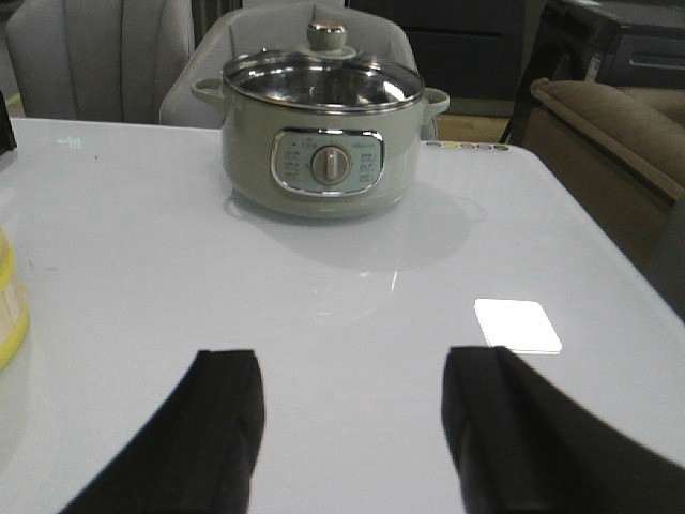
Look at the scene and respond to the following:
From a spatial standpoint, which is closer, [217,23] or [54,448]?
[54,448]

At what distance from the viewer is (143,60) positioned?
1.384 meters

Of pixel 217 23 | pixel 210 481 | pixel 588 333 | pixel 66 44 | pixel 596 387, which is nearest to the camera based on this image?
pixel 210 481

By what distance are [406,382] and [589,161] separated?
1.166 meters

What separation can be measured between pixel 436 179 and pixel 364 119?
23.9cm

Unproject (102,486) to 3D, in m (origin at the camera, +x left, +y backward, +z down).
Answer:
(0.033, -0.074, 0.034)

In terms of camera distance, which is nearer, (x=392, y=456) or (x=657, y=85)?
(x=392, y=456)

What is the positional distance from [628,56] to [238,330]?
5.529ft

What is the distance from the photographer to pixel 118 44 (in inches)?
55.56

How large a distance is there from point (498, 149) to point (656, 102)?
963 millimetres

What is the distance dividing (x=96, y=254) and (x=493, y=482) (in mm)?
529

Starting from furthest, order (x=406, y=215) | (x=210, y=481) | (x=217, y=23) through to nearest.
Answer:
(x=217, y=23), (x=406, y=215), (x=210, y=481)

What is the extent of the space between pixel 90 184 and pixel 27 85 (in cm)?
93.8

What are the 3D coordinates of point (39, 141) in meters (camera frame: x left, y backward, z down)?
(0.425, -0.753, -0.145)

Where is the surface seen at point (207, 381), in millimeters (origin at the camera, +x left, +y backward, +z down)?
(25, -100, 26)

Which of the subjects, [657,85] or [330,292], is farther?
[657,85]

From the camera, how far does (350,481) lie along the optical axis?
34.2 cm

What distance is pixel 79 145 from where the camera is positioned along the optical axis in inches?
29.77

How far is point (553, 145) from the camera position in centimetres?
154.8

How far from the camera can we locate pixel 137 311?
18.33 inches

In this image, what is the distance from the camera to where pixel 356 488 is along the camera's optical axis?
33.8cm

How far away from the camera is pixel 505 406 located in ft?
0.306

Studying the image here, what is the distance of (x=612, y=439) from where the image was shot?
78mm
